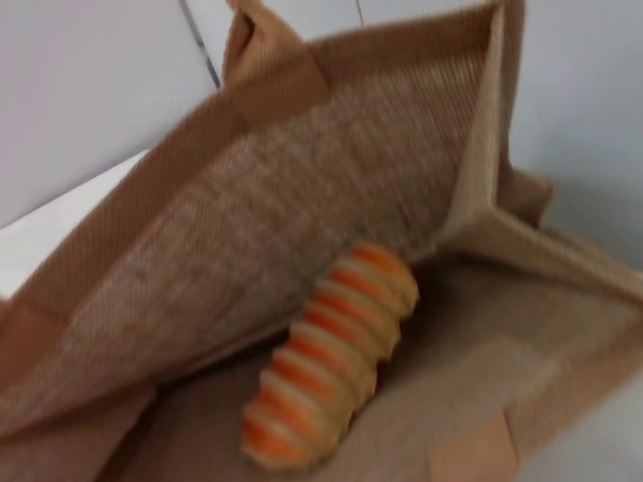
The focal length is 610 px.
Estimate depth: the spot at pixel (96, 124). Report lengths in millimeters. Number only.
823
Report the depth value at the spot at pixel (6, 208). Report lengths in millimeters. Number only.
795
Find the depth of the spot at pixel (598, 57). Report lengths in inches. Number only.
15
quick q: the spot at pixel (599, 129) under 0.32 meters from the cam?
no
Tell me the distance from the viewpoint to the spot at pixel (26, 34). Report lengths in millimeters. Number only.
733
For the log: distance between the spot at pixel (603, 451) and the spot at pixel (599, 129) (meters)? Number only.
0.21
